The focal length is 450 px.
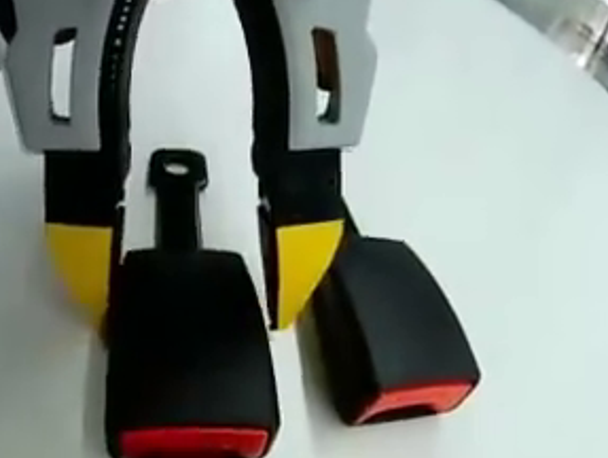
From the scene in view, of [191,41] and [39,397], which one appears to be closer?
[39,397]

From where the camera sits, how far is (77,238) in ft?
0.41

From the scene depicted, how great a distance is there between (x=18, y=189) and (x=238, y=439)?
6.57 inches

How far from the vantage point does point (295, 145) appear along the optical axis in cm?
13.1

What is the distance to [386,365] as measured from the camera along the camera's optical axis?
0.15 meters

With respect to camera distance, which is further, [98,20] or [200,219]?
[200,219]

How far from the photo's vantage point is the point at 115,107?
11.6 centimetres

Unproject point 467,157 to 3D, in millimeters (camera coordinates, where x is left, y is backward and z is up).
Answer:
(-130, -337, 59)

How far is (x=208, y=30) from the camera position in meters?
0.38

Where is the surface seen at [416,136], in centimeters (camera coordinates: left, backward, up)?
(-8.7, -33.2, 7.1)

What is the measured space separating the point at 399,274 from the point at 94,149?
0.12m

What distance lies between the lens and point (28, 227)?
0.584ft

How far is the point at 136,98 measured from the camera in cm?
27.1

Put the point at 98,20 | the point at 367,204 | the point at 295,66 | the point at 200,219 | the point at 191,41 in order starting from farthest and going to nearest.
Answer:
1. the point at 191,41
2. the point at 367,204
3. the point at 200,219
4. the point at 295,66
5. the point at 98,20

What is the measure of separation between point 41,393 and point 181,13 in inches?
15.14

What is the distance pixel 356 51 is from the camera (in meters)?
0.12

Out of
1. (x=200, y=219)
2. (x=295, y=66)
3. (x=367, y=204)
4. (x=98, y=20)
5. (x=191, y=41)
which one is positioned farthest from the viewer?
(x=191, y=41)

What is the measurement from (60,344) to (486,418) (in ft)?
0.61

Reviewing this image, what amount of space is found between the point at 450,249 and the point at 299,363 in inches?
4.94

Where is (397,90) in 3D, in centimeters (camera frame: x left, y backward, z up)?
(-8.8, -38.6, 12.5)

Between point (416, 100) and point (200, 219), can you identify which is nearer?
point (200, 219)

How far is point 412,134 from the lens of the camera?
0.33 metres

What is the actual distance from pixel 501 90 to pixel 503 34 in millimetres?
434
